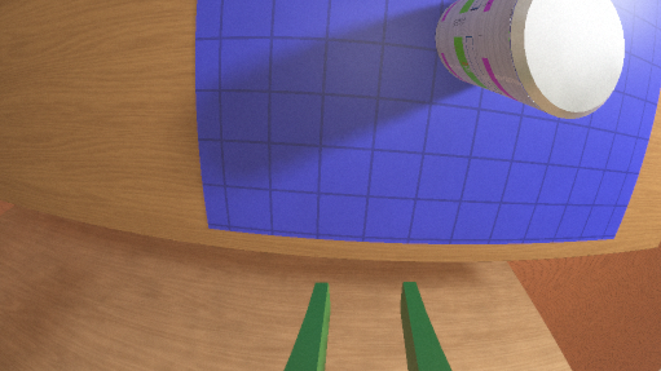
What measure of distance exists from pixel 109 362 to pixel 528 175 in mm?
691

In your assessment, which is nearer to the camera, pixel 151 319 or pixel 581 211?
pixel 581 211

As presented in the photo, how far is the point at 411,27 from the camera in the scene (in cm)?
20.3

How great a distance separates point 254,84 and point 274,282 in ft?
1.806

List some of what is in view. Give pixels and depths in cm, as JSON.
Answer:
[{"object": "can", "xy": [537, 42], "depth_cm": 9.4}]

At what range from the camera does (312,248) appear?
0.286 meters

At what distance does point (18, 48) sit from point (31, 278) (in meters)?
0.656

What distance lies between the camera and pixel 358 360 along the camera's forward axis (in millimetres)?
509

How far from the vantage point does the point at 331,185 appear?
25.7 centimetres

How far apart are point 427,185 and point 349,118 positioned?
0.277 ft

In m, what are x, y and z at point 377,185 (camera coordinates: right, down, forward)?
(0.037, 0.000, 0.255)

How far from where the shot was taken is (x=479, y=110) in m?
0.224

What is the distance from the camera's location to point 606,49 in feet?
0.296

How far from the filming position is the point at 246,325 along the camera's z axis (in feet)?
1.865

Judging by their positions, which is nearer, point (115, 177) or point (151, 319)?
point (115, 177)

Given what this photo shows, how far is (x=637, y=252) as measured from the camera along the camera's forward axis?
127.7 cm

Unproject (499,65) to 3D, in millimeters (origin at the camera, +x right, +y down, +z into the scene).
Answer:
(71, -51, 115)
